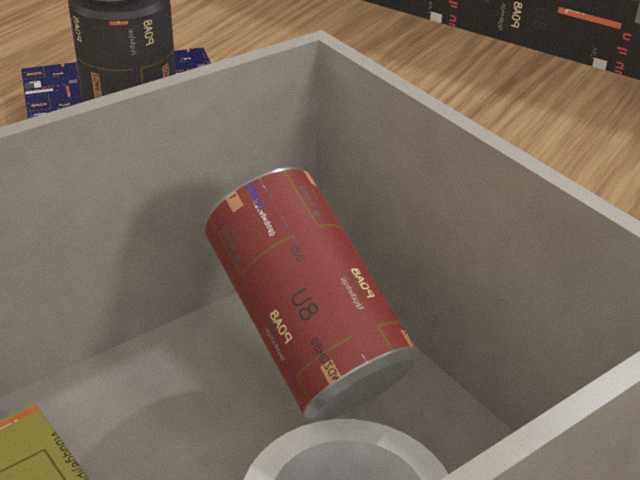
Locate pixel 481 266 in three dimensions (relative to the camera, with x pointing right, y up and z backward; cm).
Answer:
(8.8, -1.4, -50.6)

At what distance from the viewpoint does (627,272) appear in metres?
0.422

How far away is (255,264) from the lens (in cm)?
46.9

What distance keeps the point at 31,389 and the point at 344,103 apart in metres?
0.252

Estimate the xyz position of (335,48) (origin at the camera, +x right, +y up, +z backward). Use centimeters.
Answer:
(0.9, 11.2, -54.7)

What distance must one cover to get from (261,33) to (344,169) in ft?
1.338

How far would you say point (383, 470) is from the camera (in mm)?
473

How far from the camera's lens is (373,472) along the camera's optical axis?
47.8 cm

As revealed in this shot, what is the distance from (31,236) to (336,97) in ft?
0.640

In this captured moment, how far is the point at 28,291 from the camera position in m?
0.519

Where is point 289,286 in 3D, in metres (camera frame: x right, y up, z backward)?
(-0.015, -0.023, -0.459)

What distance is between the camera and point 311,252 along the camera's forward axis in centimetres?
46.5

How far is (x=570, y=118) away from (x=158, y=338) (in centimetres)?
43.7

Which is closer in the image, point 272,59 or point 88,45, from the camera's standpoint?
point 272,59

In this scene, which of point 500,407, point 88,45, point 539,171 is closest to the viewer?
point 539,171

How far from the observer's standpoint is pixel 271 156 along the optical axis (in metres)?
0.581

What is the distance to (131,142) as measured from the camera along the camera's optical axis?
510 millimetres

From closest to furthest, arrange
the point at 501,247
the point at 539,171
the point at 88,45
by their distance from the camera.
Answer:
the point at 539,171
the point at 501,247
the point at 88,45

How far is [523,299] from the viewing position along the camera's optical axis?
48.7 cm

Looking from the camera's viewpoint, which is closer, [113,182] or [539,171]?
[539,171]

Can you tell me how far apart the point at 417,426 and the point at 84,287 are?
20.9cm

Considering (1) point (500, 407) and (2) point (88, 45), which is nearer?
(1) point (500, 407)

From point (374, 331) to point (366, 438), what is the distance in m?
0.058
